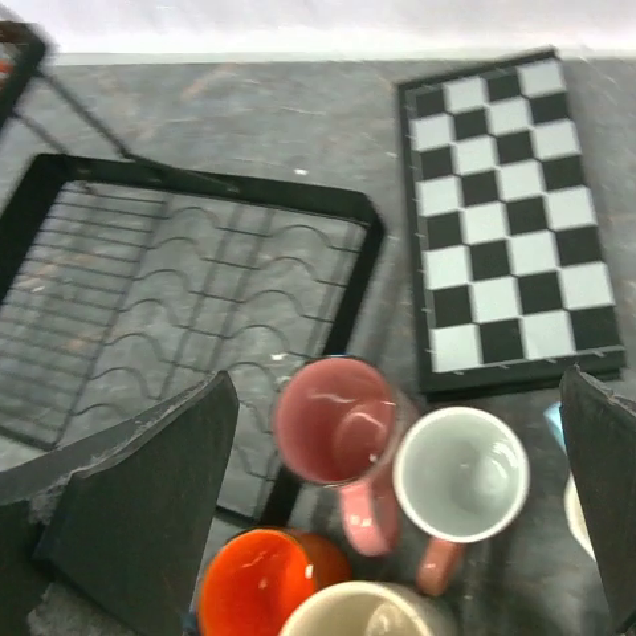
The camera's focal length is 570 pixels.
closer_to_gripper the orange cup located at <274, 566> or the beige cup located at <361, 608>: the beige cup
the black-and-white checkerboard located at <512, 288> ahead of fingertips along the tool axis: 23 cm
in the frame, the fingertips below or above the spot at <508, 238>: below
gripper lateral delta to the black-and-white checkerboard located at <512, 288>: 9 cm to the right
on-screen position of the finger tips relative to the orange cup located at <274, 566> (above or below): above
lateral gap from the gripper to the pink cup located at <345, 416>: 4 cm to the left
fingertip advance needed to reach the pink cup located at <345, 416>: 14 cm
